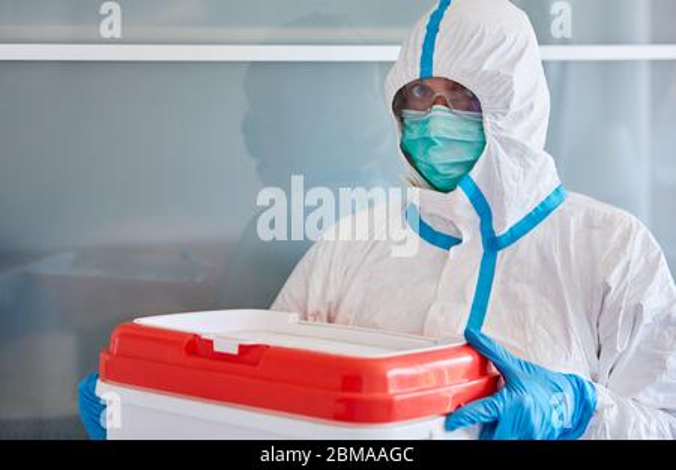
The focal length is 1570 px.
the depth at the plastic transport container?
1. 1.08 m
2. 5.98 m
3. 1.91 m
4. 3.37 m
3
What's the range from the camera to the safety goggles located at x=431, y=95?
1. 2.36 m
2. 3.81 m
1
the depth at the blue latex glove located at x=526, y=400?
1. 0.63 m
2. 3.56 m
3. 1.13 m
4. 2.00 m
4
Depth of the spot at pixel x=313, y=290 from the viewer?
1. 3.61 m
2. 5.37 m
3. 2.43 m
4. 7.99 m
3
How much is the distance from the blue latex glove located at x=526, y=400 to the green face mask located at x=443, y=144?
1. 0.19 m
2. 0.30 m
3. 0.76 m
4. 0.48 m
4
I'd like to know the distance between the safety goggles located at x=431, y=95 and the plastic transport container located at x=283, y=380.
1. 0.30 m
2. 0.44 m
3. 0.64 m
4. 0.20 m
3
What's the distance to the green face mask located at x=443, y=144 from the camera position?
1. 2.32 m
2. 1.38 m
1
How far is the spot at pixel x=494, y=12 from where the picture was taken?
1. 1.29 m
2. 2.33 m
2
